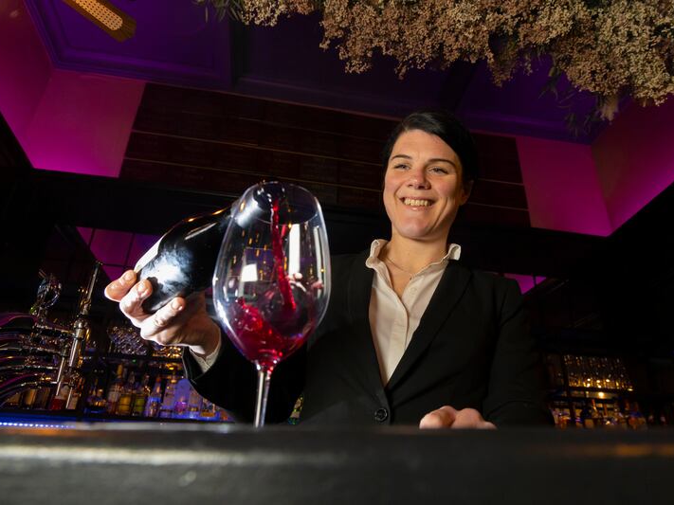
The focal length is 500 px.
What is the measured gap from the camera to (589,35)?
4.51 ft

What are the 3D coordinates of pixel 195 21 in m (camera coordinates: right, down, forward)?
(-0.92, -1.51, 3.30)

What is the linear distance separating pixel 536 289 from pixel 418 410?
11.5 feet

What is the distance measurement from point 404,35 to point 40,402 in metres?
3.22

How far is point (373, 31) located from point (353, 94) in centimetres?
246

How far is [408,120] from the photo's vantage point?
120cm

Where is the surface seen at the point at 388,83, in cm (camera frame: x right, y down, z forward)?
(38, -125, 370)

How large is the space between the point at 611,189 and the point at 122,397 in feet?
12.8

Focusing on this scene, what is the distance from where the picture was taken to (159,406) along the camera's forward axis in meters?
3.35

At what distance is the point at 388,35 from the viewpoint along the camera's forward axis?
4.67 ft

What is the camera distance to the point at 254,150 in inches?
142

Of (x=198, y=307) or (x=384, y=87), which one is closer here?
(x=198, y=307)

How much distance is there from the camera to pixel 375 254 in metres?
1.18

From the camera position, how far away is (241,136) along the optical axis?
3.64 metres

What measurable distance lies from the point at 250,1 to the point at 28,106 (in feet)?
8.75

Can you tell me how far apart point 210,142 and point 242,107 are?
0.40 meters

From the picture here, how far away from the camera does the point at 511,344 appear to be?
39.7 inches

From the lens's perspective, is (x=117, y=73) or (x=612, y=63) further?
(x=117, y=73)

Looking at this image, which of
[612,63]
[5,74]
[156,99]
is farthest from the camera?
[156,99]

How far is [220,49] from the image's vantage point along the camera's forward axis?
3.43m

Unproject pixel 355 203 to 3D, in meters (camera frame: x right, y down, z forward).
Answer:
(0.13, -0.35, 3.52)

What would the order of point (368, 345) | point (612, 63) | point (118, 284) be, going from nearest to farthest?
point (118, 284) → point (368, 345) → point (612, 63)

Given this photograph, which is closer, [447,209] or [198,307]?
[198,307]
